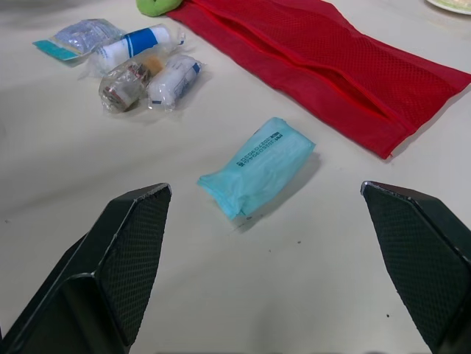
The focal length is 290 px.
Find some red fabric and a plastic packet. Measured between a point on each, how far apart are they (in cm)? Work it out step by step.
Red fabric: at (372, 90), depth ~ 28.8 cm
Plastic packet: at (277, 151), depth ~ 20.8 cm
Difference in the image plane ~ 12.7 cm
Depth difference = 28.8 - 20.8 = 8.0 cm
Straight-line distance = sqrt(difference in the image plane**2 + depth difference**2) = sqrt(12.7**2 + 8.0**2) = 15.0 cm
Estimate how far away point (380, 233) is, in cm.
9.2
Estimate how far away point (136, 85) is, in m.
0.274
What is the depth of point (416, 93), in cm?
28.9
